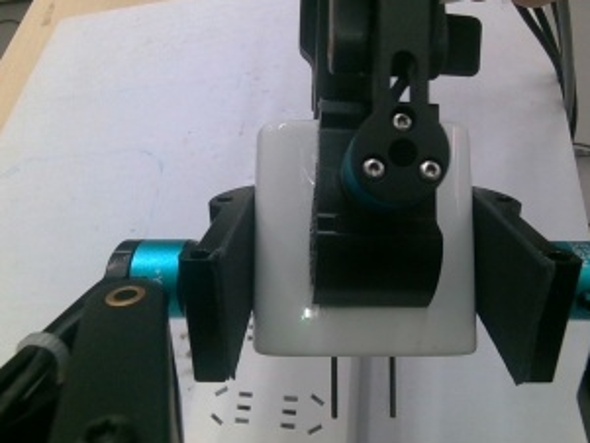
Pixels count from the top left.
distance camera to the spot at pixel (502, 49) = 12 in
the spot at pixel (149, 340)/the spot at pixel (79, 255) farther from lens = The spot at pixel (79, 255)
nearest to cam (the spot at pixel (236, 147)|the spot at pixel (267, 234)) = The spot at pixel (267, 234)
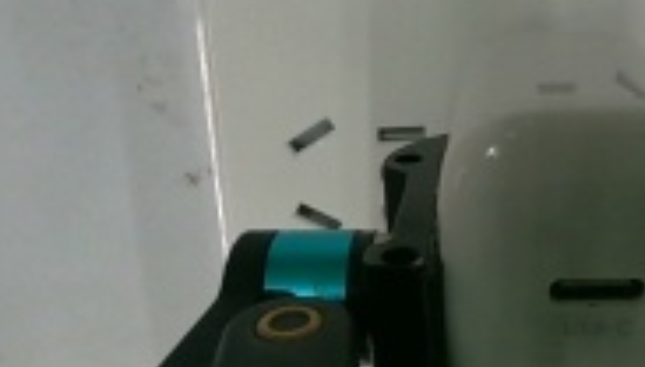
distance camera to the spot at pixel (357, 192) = 5 in
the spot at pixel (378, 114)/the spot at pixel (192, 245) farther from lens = The spot at pixel (192, 245)
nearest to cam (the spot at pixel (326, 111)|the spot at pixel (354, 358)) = The spot at pixel (354, 358)
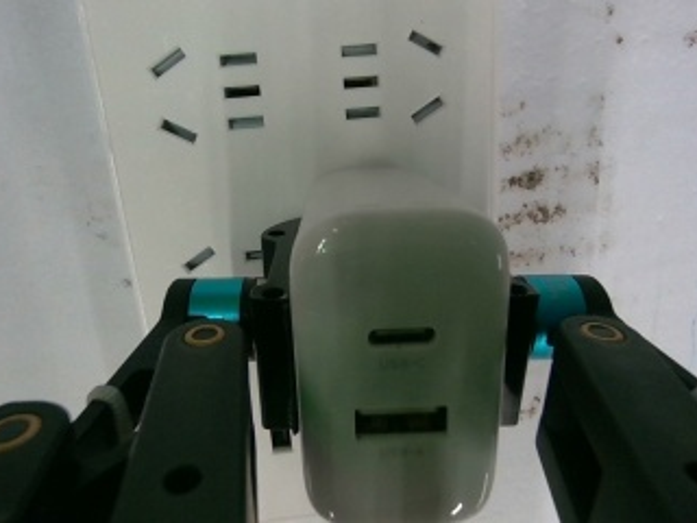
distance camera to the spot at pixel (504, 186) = 6 in
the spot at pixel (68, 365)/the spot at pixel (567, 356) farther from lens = The spot at pixel (68, 365)
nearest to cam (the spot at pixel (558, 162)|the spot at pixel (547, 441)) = The spot at pixel (547, 441)
